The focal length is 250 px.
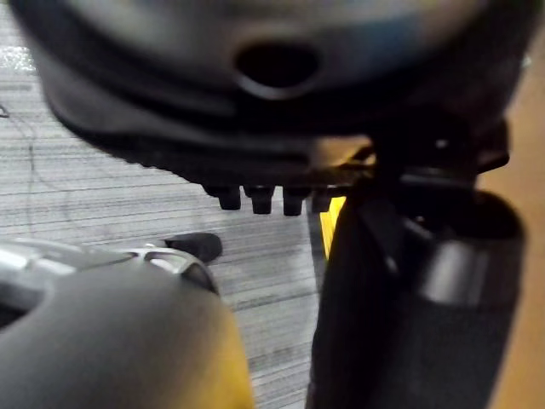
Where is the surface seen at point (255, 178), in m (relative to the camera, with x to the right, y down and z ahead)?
(-0.008, -0.012, 0.073)

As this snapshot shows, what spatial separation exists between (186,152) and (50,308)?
0.192 feet

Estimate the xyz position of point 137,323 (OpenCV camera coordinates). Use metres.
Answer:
(-0.040, 0.028, 0.069)

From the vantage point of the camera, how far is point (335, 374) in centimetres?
6.3

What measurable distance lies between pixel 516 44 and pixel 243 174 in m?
0.060

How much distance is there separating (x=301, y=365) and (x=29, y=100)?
2.732ft

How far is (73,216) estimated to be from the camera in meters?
0.518

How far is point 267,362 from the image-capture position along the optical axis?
615 millimetres

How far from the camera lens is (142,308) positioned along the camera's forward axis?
0.251 ft

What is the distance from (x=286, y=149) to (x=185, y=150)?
24mm

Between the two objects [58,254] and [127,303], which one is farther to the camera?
[58,254]

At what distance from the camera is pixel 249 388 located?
0.098 m

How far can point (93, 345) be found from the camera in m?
0.063

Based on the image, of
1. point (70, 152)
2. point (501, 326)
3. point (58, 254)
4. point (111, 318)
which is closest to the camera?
point (501, 326)

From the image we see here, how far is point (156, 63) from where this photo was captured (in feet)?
0.144

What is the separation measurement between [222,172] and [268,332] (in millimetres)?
619

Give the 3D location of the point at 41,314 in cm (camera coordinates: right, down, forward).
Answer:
(-6.5, 2.6, 6.8)

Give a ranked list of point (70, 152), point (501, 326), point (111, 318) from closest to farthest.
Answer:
point (501, 326), point (111, 318), point (70, 152)

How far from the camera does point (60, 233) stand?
510 mm

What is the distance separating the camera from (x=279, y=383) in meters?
0.622

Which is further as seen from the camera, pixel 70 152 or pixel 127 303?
pixel 70 152

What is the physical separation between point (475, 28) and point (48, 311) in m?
0.113
